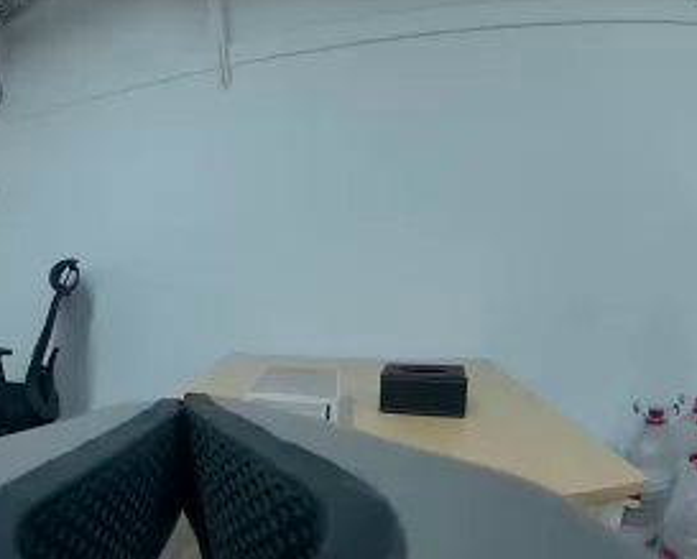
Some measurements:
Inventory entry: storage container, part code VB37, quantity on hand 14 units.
**Question:** In this picture, how far from the camera is point (225, 108)? (Unit: meters)
**Answer:** 1.62 m

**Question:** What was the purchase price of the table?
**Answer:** The photo cannot tell this.

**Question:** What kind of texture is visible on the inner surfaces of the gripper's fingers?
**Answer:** A dark, woven-looking textured grid

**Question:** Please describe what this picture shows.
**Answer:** The picture shows a gripper in the foreground facing a light wooden table that holds a black box and a white box, with a pale wall behind it, a black chair-like object on the left and clear plastic bottles on the right.

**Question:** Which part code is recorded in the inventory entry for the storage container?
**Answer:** The recorded part code is VB37.

**Question:** How much distance separates the camera from point (384, 243)? (Unit: meters)
**Answer:** 1.62 m

**Question:** From the camera's viewpoint, is the white box near (297, 394) closer in than point (517, 215)?
**Answer:** yes

**Question:** Range to point (218, 274)? (Unit: meters)
**Answer:** 1.64 m

